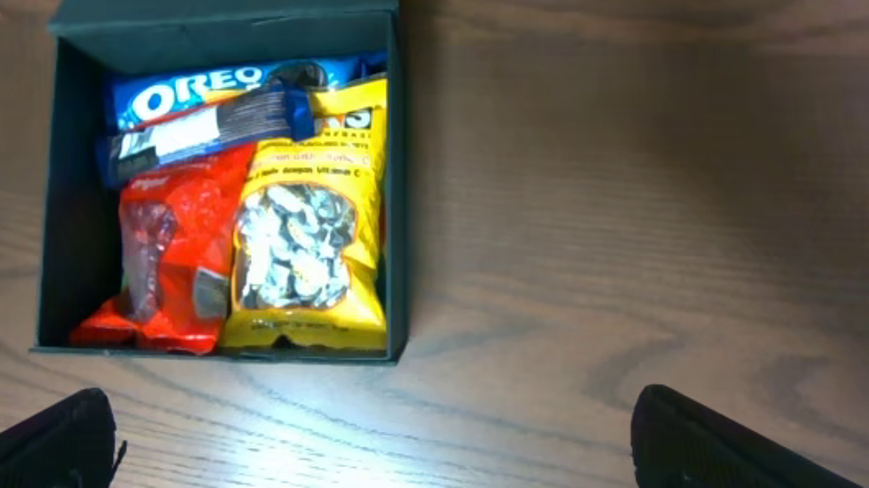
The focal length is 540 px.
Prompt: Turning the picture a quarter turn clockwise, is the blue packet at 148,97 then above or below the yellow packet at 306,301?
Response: Above.

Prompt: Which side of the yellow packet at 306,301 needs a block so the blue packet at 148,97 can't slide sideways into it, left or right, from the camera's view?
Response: Left.

